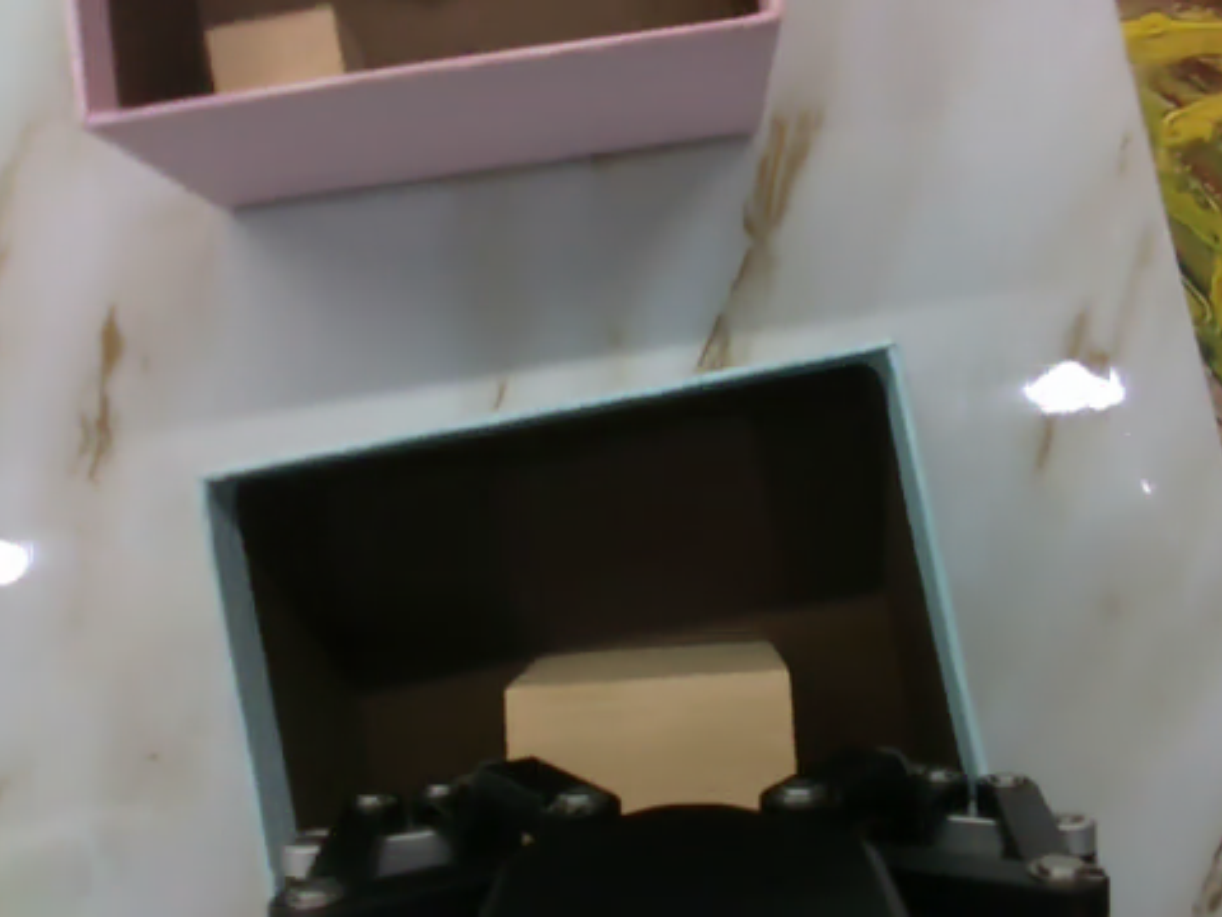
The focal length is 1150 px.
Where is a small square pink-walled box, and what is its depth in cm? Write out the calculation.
Position in the image: (411, 123)
Opposite edges: (80, 103), (762, 103)
Span in the image = 762 - 80 = 682 px
Actual span: about 15.0 cm
Depth = focal length * actual span / span in the image = 1150 * 15.0 / 682 = 25.3 cm
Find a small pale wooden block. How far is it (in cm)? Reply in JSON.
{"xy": [281, 49], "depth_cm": 27.4}
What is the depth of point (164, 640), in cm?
29.9
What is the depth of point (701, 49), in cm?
24.5
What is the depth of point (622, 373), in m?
0.305
